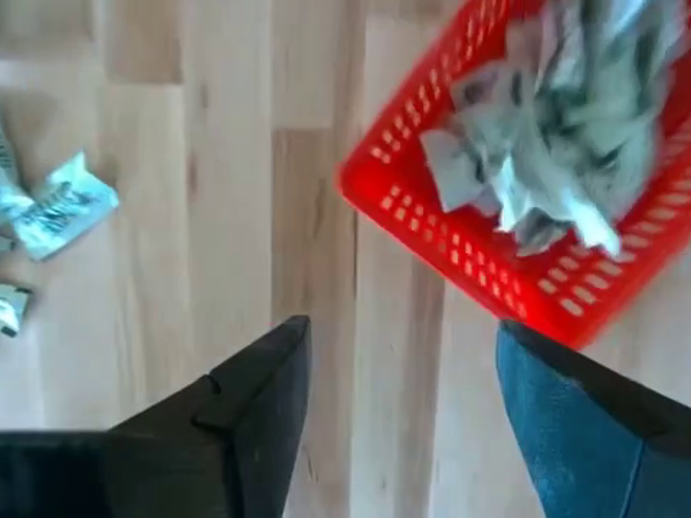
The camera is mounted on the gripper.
(1) is the spot at pixel (x=510, y=233) behind the spot at pixel (x=49, y=134) depth-wise
True or false?
Solution: False
(2) Which of the two, the spot at pixel (x=567, y=485) or the spot at pixel (x=62, y=48), is further from the camera? Answer in a sentence.
Solution: I'd go with the spot at pixel (x=62, y=48).
(3) What depth would a depth sensor at the camera report for the spot at pixel (x=386, y=324) (cm)? Tell me briefly.
Solution: About 23.9 centimeters from the camera.
(4) Estimate the camera's range to the spot at pixel (x=340, y=81). Measure in cm. Tell me briefly.
Solution: Maybe 22.0 centimeters.
(5) What's the length of the vector from the spot at pixel (x=510, y=233) to the spot at pixel (x=567, y=485) (cm)? Tell me briefly.
Solution: About 14.9 centimeters apart.
(6) Does the spot at pixel (x=448, y=461) fall at a range of less than 60 centimeters from the camera? True or false?
Solution: True
